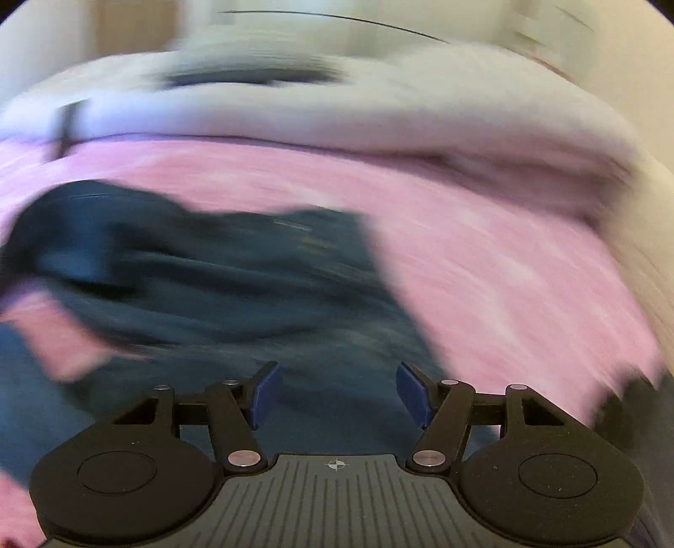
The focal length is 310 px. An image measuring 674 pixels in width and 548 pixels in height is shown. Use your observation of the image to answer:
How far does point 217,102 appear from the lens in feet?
1.609

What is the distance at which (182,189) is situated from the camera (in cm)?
44.7

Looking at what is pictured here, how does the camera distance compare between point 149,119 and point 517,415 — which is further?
point 149,119

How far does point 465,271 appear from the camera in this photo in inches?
16.50

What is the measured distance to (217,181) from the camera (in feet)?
1.541

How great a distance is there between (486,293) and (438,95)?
1.201ft

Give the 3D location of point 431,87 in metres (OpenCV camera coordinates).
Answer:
(0.190, -0.387, 0.479)

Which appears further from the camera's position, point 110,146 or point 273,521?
point 110,146

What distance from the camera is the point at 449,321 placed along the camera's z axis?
362 millimetres

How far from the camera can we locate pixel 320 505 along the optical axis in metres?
0.045

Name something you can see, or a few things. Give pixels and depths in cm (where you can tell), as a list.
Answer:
- denim (261, 303)
- white duvet (379, 109): 49.3 cm

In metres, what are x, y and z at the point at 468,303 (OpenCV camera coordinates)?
(0.178, 0.013, 0.384)

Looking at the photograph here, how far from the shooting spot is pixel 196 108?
487 mm

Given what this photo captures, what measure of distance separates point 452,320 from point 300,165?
0.367 meters

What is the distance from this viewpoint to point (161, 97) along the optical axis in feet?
1.569

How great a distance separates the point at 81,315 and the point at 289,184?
36.4 centimetres

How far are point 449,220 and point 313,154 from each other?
0.916 ft

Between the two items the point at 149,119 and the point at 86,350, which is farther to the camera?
the point at 149,119
